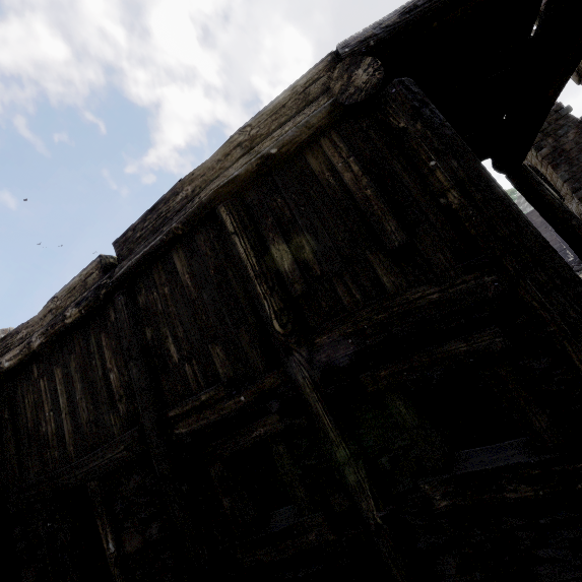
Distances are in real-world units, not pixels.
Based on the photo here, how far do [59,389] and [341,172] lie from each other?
19.7ft

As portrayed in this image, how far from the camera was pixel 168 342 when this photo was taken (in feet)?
15.4

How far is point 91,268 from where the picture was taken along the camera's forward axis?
5.70 metres

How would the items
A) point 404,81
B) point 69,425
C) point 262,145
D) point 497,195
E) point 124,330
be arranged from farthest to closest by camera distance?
point 69,425
point 124,330
point 262,145
point 404,81
point 497,195

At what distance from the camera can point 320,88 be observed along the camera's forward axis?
152 inches

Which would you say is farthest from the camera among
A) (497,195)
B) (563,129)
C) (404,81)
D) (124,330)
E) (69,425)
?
(563,129)

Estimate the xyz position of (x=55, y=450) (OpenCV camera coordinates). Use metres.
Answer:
(-4.06, 2.76, 5.73)

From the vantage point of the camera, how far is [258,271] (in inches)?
157

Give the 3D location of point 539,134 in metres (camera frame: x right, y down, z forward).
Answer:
(13.12, -8.24, 16.78)

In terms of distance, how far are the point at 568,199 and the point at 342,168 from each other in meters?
20.1

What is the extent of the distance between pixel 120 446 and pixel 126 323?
1827 millimetres

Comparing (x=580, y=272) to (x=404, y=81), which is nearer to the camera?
(x=404, y=81)

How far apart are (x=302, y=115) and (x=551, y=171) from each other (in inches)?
759

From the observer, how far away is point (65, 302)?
5.94 metres

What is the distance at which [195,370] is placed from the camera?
446cm

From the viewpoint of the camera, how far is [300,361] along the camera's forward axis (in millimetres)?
3655

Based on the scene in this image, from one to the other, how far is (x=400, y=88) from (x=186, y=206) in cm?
308

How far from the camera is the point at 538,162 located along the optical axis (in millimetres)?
17656

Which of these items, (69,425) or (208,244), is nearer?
(208,244)

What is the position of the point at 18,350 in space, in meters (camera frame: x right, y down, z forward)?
(-5.15, 1.14, 6.35)

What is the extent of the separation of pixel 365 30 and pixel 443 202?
84.3 inches

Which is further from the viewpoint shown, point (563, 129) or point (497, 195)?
point (563, 129)

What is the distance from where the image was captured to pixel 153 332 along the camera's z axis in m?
4.85
